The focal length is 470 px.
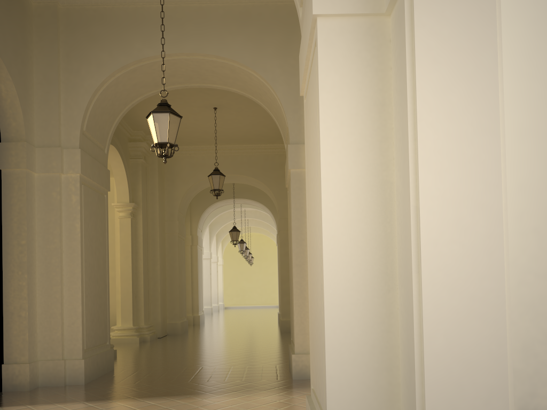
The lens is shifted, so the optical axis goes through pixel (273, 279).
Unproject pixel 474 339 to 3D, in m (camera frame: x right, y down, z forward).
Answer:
(1.32, 0.39, 3.07)

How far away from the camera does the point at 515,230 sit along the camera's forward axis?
16.1 ft

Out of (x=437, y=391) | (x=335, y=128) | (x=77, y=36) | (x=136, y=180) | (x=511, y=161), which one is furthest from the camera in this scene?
(x=136, y=180)

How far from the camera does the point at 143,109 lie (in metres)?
12.9

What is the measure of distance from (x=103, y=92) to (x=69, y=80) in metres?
0.57

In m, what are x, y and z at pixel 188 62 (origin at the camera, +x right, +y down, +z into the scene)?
(-1.52, -3.89, 8.37)

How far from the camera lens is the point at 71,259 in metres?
7.95

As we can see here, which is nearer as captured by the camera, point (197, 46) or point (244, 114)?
point (197, 46)

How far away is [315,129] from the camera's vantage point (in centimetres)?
377

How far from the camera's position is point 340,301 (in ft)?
11.4

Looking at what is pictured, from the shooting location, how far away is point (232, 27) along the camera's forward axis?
8049 millimetres

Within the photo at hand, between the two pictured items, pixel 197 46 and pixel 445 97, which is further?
pixel 197 46

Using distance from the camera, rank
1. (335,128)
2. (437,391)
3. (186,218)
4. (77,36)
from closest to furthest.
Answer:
(437,391), (335,128), (77,36), (186,218)

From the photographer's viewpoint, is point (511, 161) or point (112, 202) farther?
point (112, 202)

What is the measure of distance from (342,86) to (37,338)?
666 centimetres

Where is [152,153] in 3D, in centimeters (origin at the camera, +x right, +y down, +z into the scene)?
(-402, -419, 1553)

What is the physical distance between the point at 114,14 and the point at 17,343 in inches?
227

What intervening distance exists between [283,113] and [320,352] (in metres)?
5.62

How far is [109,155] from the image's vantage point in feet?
44.1

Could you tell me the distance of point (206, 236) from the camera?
29868mm

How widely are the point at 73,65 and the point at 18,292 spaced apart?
13.0 feet

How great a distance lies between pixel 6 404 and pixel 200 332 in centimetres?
1065

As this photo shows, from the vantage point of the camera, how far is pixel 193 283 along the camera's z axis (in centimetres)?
2094
